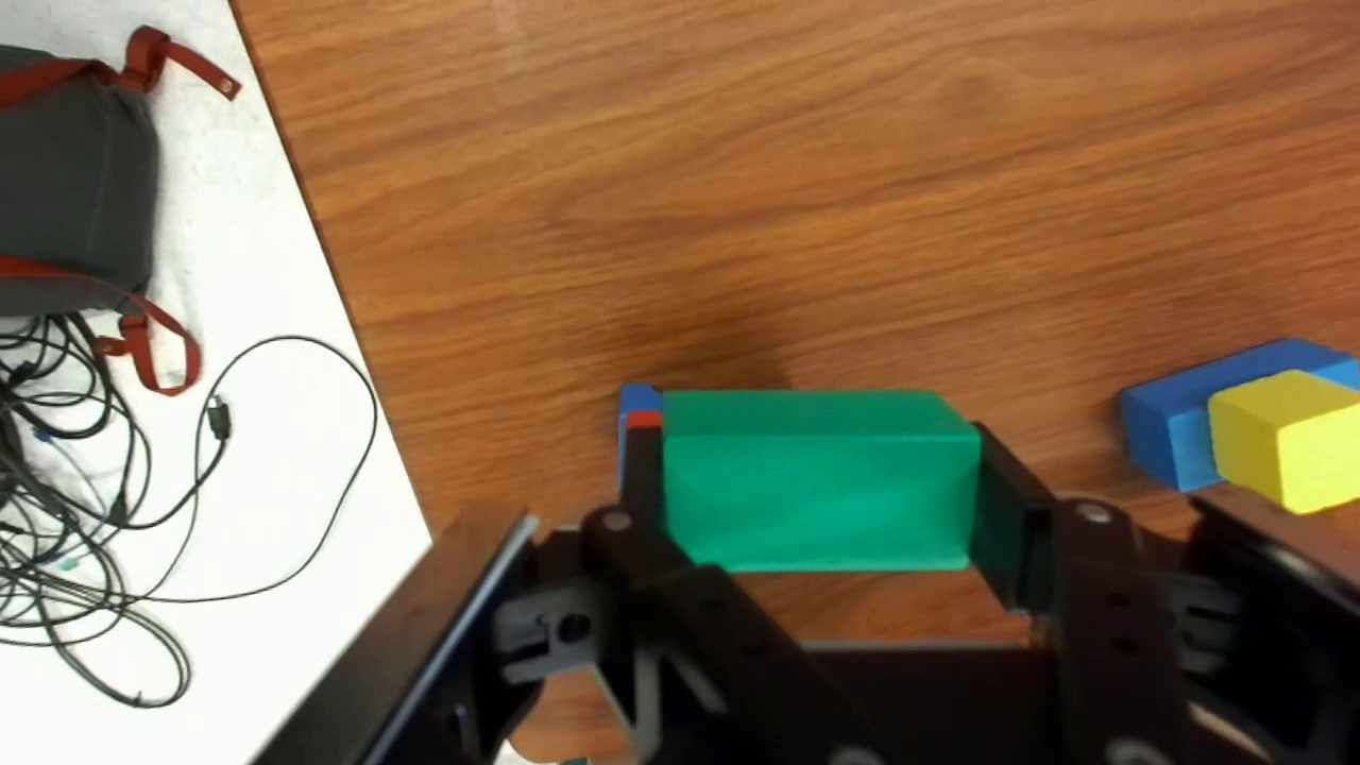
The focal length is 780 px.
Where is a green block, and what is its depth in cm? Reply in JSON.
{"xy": [819, 479], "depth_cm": 14.7}
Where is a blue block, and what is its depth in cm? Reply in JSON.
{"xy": [1163, 405], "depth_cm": 25.1}
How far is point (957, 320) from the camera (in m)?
0.259
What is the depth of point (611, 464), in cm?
27.0
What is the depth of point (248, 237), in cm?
93.2
